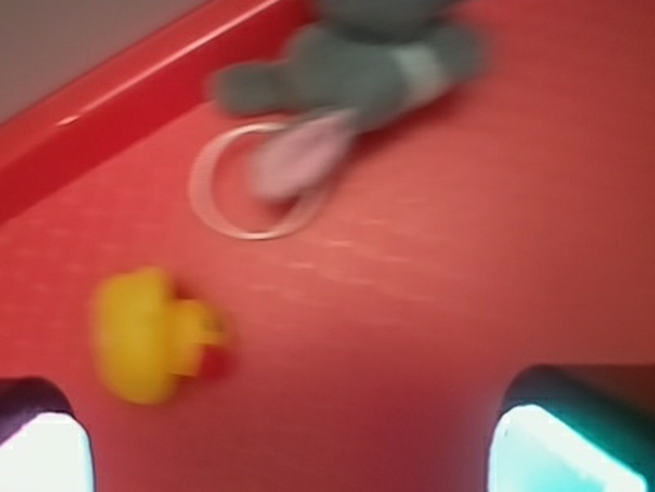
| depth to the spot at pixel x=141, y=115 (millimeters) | 147 |
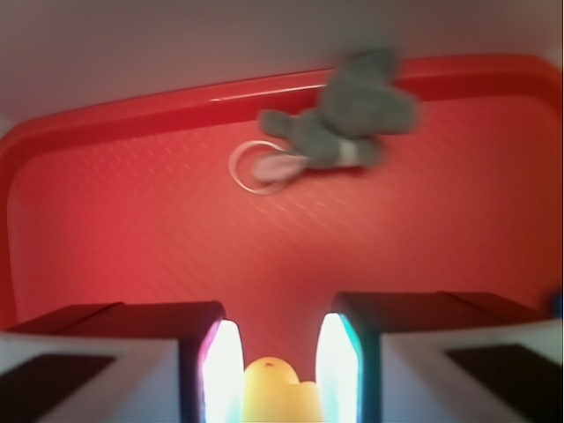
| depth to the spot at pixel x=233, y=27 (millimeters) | 128 |
